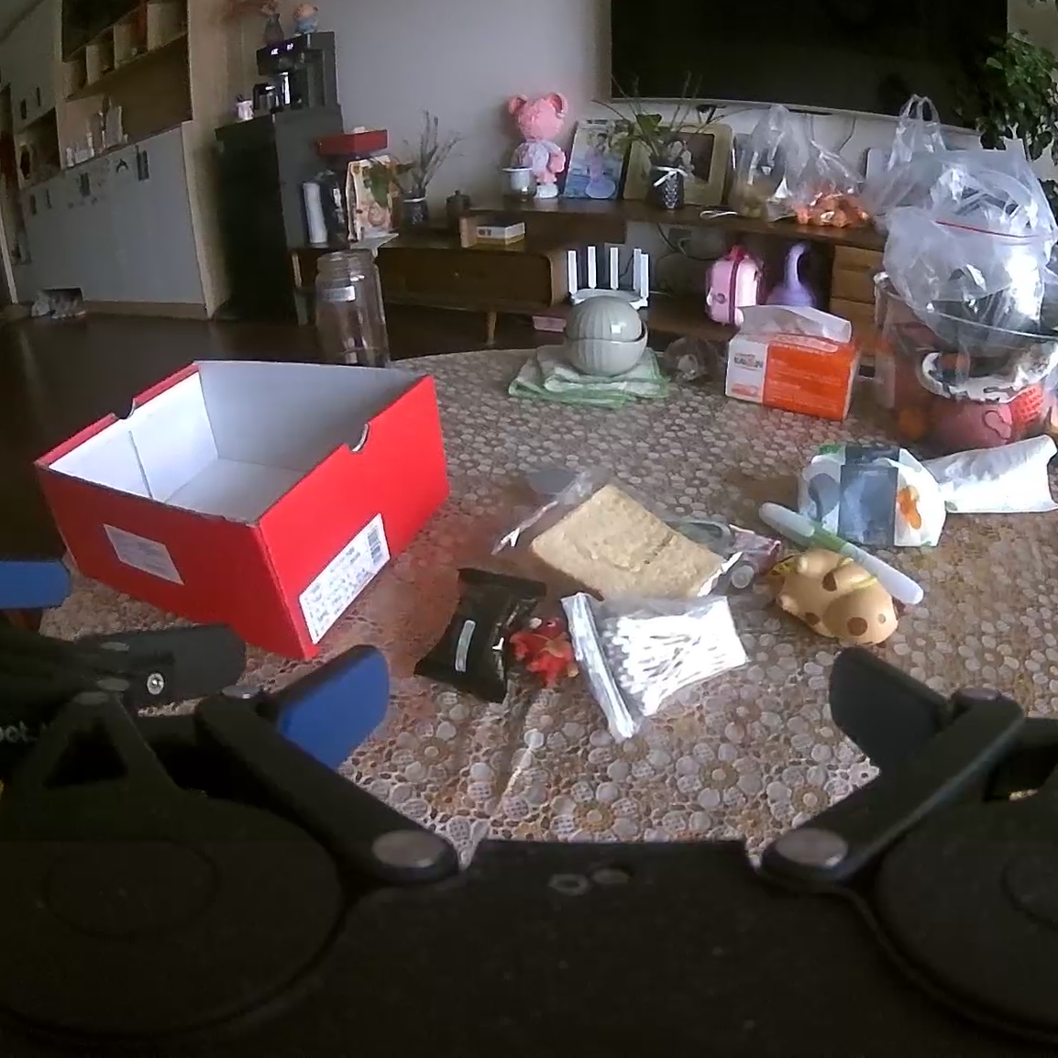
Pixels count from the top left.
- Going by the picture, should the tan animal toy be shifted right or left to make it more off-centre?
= right
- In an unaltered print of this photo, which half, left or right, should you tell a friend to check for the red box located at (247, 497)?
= left
